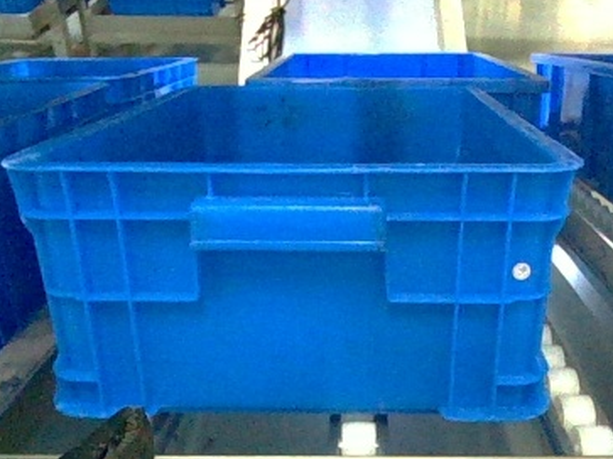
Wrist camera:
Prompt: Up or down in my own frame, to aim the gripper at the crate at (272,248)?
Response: Down

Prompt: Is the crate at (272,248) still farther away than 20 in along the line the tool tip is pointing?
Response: Nope

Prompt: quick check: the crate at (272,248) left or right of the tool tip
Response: Left

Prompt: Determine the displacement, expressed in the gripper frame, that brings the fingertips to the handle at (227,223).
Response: 3.3 in to the left; 3.3 in down; 9.8 in forward

